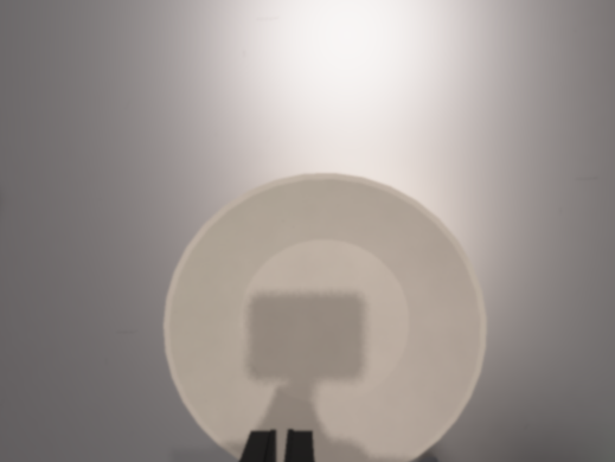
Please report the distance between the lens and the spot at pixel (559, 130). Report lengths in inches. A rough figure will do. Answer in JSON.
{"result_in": 11}

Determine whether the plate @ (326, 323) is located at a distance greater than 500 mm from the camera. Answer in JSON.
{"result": false}

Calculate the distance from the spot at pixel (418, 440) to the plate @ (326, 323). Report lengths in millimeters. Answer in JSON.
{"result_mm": 77}

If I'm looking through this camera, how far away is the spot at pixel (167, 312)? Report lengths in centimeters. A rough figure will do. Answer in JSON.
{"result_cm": 27}

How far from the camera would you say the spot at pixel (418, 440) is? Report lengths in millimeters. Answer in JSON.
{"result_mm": 277}

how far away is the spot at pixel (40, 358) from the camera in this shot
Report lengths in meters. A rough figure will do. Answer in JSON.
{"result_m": 0.30}

